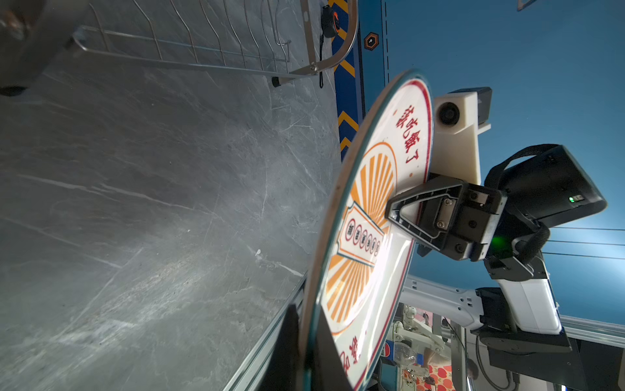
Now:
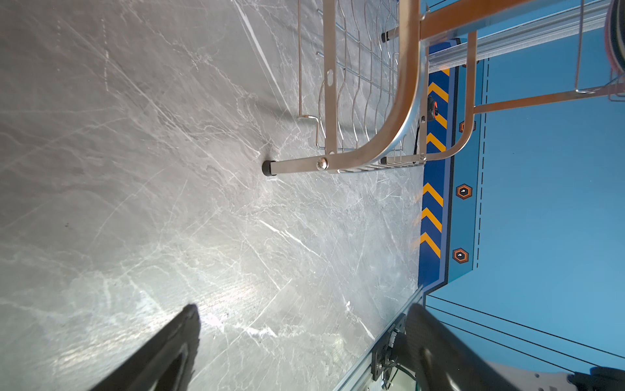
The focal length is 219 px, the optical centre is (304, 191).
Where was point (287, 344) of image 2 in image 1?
[162, 326]
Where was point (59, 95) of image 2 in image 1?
out of view
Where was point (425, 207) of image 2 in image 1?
[343, 137]
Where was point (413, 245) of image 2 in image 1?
[335, 175]
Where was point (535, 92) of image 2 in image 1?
out of view
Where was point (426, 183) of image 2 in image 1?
[341, 111]
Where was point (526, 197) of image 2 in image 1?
hidden
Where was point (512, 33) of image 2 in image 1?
out of view
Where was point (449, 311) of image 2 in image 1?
hidden
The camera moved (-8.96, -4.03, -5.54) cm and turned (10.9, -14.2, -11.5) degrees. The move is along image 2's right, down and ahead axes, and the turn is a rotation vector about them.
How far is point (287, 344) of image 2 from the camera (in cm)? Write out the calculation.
Same point in image 1: (162, 326)
Lens distortion: small, but non-square pixels can throw off triangulation
Estimated depth ≈ 27.6 cm
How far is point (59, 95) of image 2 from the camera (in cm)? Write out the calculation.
Same point in image 1: out of view, so can't triangulate
Estimated depth ≈ 12.5 cm
